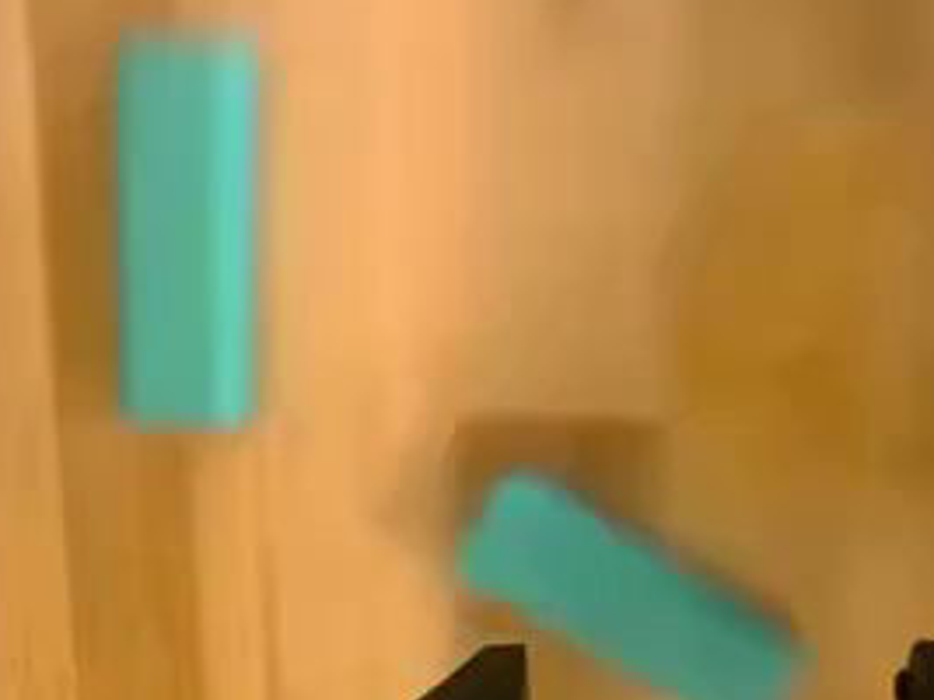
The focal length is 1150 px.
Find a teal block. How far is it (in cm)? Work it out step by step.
Position in the image: (557, 561)
Edge pixels: (479, 517), (788, 689)
Apparent size = sqrt((788 - 479)^2 + (689 - 517)^2) = 354 px
Actual size: about 8.0 cm
Distance = focal length * actual size / apparent size = 1150 * 8.0 / 354 = 26.0 cm
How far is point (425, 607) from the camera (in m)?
0.262
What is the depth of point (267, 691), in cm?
26.4
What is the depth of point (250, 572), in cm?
26.0
